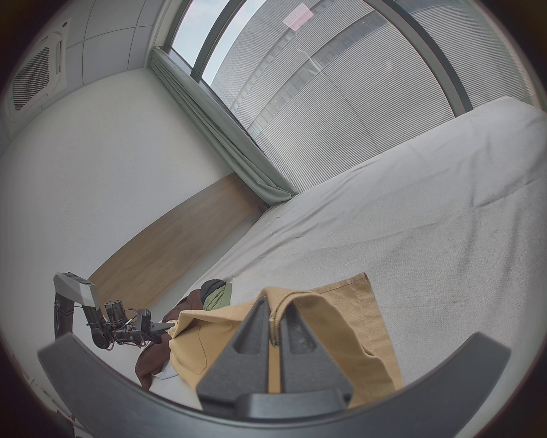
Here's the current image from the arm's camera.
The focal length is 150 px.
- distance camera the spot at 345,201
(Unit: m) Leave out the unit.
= 0.489
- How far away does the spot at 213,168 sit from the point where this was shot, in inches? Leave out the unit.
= 48.2
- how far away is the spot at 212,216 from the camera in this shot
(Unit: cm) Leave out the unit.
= 106.8
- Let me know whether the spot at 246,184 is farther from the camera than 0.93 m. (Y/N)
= Y
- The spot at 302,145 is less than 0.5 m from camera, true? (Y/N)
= N
